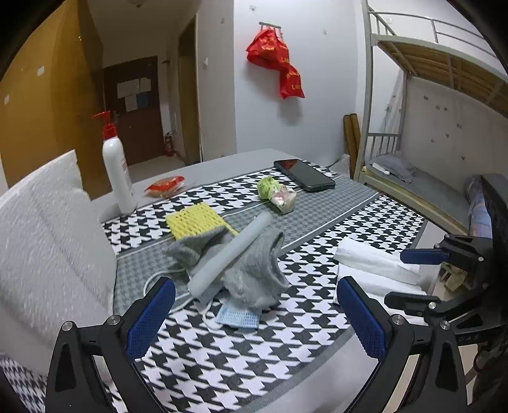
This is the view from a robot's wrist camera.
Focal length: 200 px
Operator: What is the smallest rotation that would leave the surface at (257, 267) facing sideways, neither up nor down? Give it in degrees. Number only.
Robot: 32
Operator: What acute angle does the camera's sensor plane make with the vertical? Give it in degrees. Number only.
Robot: 31
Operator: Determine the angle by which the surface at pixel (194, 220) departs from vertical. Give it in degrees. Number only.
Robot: 71
